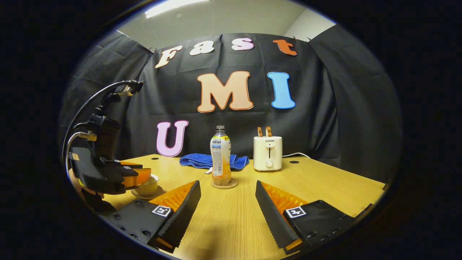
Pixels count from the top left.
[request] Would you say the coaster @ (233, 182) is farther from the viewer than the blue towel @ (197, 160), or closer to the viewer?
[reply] closer
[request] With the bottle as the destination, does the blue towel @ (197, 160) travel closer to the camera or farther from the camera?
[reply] closer
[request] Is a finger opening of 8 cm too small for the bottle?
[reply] no
